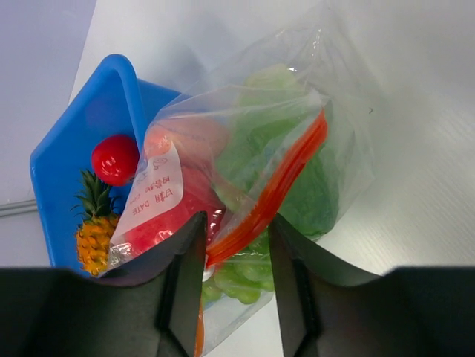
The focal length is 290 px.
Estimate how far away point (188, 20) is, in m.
0.390
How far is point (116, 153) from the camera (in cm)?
44.1
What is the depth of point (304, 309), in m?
0.070
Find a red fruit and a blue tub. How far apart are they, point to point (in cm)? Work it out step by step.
Red fruit: pixel (114, 158), depth: about 44.0 cm
Blue tub: pixel (116, 103), depth: about 37.1 cm
Difference in the image plane: about 7.1 cm
Depth difference = 44.0 - 37.1 = 6.9 cm
Straight-line distance = sqrt(difference in the image plane^2 + depth difference^2) = sqrt(7.1^2 + 6.9^2) = 9.9 cm
